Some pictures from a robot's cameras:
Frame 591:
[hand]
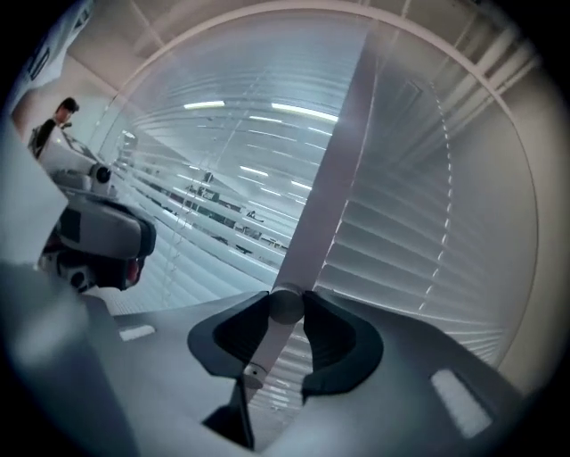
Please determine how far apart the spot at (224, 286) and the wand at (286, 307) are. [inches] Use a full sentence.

The vector from the spot at (224, 286) to the wand at (286, 307) has a length of 4.0 in.

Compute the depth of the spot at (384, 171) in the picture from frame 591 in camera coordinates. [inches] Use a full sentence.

Looking through the camera, the spot at (384, 171) in the picture from frame 591 is about 5.4 in away.

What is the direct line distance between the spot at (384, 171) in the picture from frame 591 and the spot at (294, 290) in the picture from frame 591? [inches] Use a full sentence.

The vector from the spot at (384, 171) in the picture from frame 591 to the spot at (294, 290) in the picture from frame 591 has a length of 6.7 in.

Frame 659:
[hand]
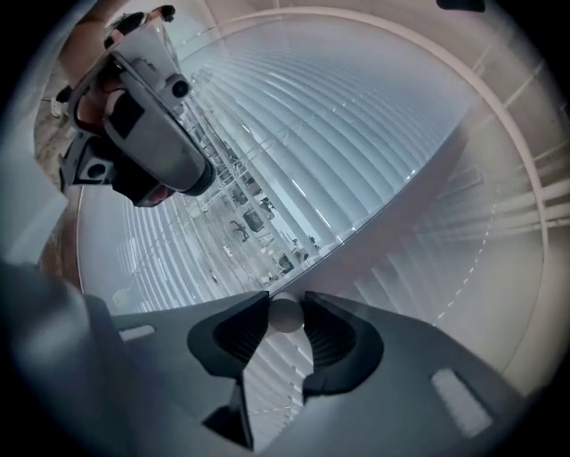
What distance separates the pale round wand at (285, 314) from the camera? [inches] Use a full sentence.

Looking through the camera, the pale round wand at (285, 314) is about 4.3 in away.

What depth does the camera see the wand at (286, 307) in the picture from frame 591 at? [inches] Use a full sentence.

The camera sees the wand at (286, 307) in the picture from frame 591 at a depth of 4.1 in.

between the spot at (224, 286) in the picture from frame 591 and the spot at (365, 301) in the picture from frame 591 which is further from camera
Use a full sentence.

When the spot at (224, 286) in the picture from frame 591 and the spot at (365, 301) in the picture from frame 591 are compared by camera distance, the farther is the spot at (224, 286) in the picture from frame 591.

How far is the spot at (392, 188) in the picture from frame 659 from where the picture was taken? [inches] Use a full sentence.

The estimated depth of the spot at (392, 188) in the picture from frame 659 from the camera is 5.8 in.

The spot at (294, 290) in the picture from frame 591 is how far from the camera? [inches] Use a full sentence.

The distance between the camera and the spot at (294, 290) in the picture from frame 591 comes out to 4.1 in.

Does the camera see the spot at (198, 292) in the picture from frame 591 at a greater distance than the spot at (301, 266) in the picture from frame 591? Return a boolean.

true

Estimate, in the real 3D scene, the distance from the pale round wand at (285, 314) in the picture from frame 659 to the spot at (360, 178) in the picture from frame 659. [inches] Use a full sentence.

The Euclidean distance from the pale round wand at (285, 314) in the picture from frame 659 to the spot at (360, 178) in the picture from frame 659 measures 7.1 in.

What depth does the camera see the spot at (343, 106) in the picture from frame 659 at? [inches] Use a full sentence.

The spot at (343, 106) in the picture from frame 659 lies at roughly 7.1 in from the camera.

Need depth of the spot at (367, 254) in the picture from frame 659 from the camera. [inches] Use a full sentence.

As far as I can tell, the spot at (367, 254) in the picture from frame 659 is 4.8 in from the camera.

